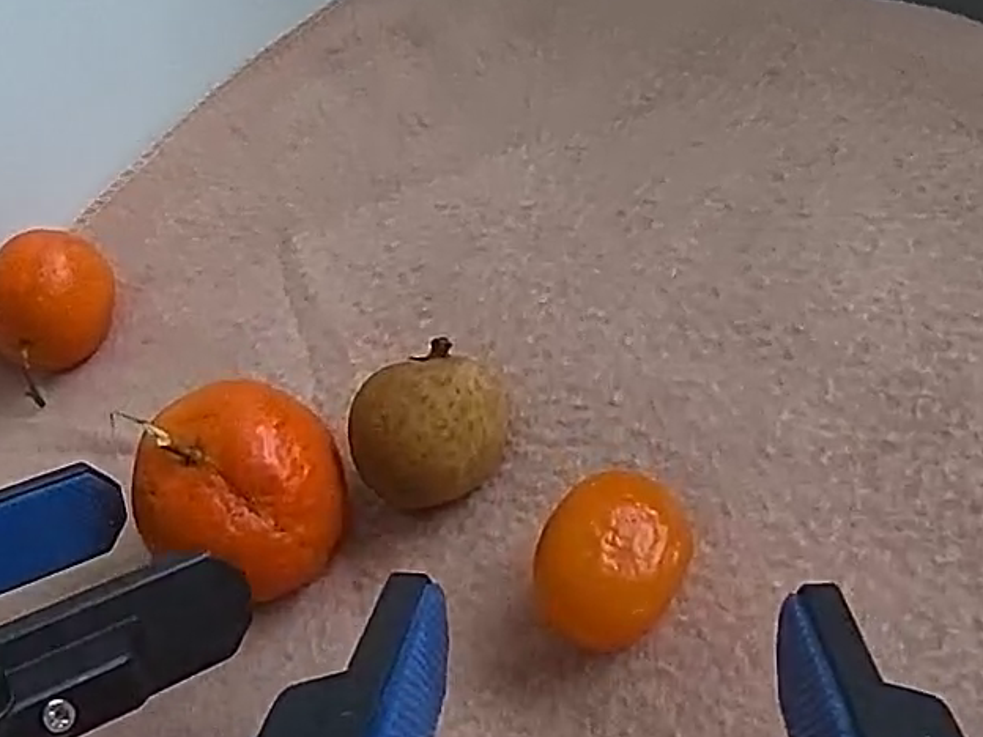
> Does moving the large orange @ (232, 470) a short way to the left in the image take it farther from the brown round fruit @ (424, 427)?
yes
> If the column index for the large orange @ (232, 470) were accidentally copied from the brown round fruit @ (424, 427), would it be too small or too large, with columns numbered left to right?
too large
